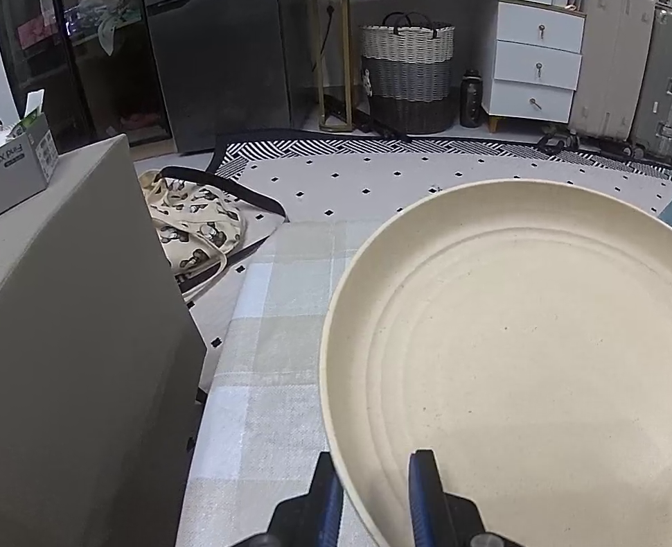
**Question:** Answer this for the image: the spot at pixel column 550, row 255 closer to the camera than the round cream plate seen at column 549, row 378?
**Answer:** no

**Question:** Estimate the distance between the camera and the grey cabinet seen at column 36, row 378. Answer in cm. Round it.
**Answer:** around 26cm

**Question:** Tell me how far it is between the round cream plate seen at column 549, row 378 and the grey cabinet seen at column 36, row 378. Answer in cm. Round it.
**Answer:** around 34cm

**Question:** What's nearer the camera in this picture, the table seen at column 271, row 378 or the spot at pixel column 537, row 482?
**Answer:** the spot at pixel column 537, row 482

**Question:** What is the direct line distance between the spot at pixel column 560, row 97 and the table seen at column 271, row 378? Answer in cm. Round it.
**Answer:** around 162cm

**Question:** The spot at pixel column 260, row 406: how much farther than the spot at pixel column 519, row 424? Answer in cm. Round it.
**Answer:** around 17cm

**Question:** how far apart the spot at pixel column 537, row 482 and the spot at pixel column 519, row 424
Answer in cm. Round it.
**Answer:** around 2cm

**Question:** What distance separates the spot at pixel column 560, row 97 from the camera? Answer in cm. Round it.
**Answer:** around 140cm

